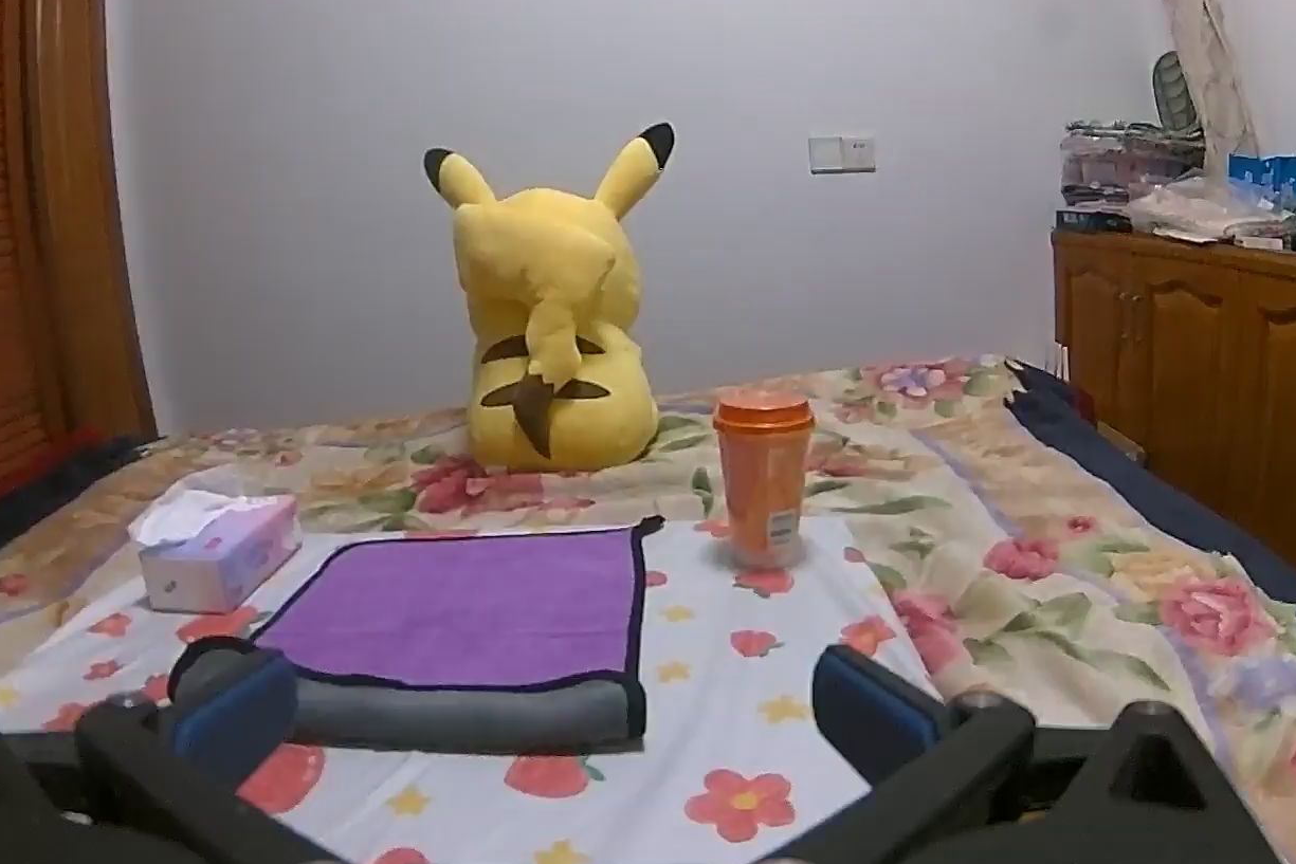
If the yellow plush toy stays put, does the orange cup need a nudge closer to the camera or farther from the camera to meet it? farther
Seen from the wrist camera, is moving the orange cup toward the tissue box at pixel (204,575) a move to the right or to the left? left
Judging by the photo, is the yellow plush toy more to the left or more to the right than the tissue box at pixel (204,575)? right
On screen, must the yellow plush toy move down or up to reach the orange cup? down
